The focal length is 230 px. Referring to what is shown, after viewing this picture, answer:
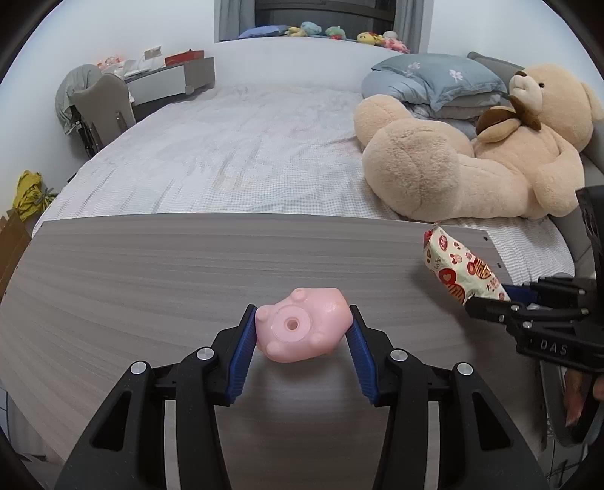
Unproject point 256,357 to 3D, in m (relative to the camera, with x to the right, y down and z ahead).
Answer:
(-0.033, 0.074, 0.150)

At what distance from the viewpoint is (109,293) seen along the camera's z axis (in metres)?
0.17

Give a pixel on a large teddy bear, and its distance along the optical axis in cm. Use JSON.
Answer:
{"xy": [472, 170], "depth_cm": 36.2}

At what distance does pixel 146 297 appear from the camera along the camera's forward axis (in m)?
0.17

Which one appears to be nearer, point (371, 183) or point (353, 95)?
point (371, 183)

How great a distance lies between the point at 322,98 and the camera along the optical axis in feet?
3.48

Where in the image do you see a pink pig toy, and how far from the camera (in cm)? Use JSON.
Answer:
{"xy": [302, 330], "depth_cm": 9.7}

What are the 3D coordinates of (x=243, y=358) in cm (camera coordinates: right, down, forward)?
(-2.3, 4.1, 8.2)

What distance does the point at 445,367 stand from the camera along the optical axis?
144 mm

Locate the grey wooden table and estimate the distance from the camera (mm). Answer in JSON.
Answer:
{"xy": [151, 271], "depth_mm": 189}

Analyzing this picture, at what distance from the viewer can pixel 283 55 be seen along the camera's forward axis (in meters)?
1.12

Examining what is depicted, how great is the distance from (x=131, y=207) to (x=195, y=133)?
398 millimetres

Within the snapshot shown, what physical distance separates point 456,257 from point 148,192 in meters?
0.57

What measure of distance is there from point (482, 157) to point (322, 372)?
2.605 ft

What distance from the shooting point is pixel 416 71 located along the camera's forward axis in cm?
72.3

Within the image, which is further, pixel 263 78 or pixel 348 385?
pixel 263 78

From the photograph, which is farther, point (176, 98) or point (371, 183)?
point (176, 98)

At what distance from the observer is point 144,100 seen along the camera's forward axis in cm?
95.3

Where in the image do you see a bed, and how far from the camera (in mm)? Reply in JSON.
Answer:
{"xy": [245, 158], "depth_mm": 527}

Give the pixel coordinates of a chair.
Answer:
(102, 106)

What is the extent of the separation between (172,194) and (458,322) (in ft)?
1.72

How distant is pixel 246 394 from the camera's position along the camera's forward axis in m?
0.13
